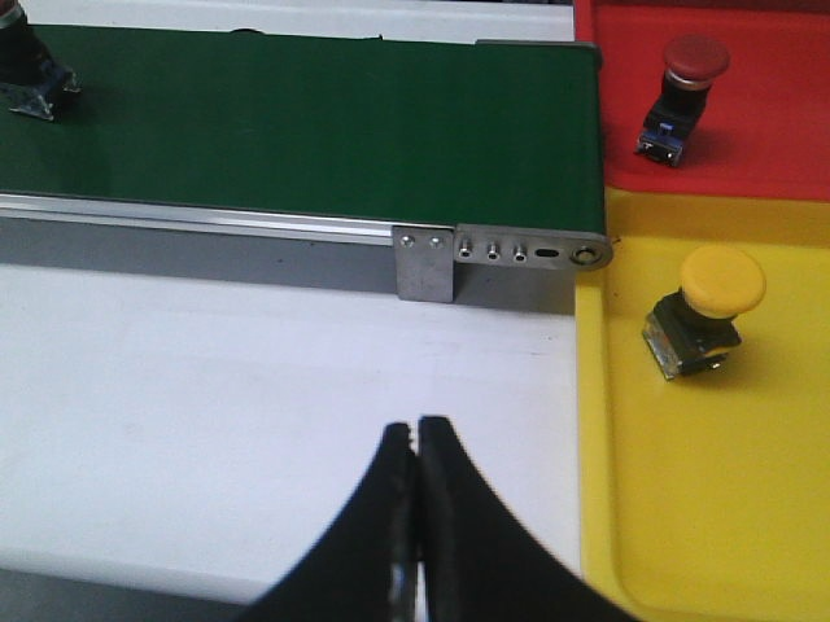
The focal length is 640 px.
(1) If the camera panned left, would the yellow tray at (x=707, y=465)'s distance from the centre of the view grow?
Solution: yes
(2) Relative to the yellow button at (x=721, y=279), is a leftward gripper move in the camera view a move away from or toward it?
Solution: away from
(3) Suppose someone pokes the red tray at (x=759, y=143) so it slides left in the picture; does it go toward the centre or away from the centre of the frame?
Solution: toward the centre
